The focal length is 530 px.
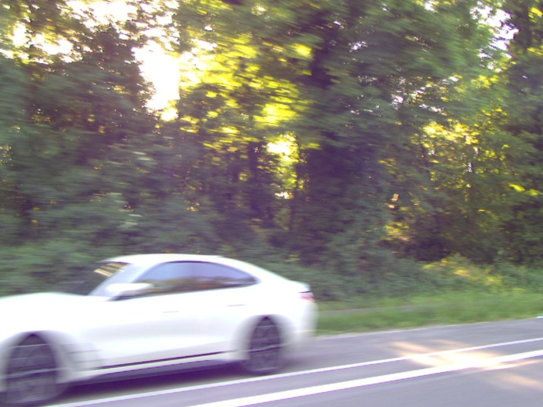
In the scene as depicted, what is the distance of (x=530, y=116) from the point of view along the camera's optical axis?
25671 millimetres

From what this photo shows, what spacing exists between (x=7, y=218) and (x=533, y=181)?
22.0 m

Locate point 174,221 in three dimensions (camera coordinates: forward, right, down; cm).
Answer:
(1459, -271, 47)

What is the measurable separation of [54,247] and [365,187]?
11.2m

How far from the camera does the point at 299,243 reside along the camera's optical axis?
19.8m

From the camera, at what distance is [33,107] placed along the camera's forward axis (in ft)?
67.8

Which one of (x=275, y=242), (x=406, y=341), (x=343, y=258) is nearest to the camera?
(x=406, y=341)

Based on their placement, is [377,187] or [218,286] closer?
[218,286]

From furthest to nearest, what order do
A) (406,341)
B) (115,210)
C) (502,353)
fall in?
(115,210)
(406,341)
(502,353)

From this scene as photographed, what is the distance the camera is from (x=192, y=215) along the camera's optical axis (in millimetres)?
15333

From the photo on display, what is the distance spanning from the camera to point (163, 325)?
18.7 ft

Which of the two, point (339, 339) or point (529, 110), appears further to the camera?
point (529, 110)

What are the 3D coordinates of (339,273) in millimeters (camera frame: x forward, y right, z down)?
(17506, 2158, 2164)

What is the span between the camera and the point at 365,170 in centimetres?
1884

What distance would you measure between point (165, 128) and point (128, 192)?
2.71 meters

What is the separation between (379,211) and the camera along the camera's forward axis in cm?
1902

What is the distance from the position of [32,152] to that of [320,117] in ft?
27.3

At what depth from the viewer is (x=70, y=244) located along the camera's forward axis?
11.4 m

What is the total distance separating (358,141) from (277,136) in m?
3.63

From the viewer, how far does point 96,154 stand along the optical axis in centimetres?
1704

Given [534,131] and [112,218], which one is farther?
[534,131]

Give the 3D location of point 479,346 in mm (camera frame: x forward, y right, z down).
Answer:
(8689, 3197, 2139)

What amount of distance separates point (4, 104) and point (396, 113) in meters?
11.1
